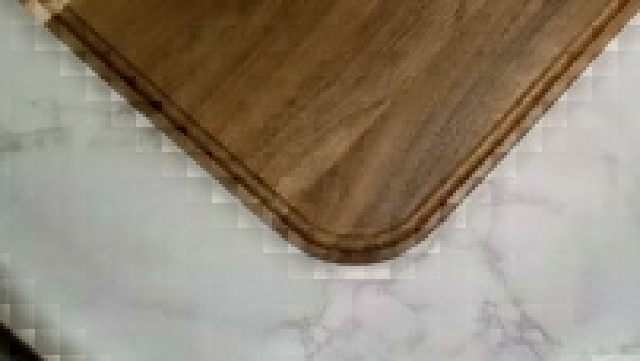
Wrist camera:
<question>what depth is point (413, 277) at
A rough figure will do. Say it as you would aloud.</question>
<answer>Fifty-four centimetres.</answer>
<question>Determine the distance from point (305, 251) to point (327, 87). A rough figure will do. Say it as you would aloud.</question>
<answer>Nine centimetres.</answer>
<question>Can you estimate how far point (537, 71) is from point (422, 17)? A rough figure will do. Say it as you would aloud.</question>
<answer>Seven centimetres.</answer>
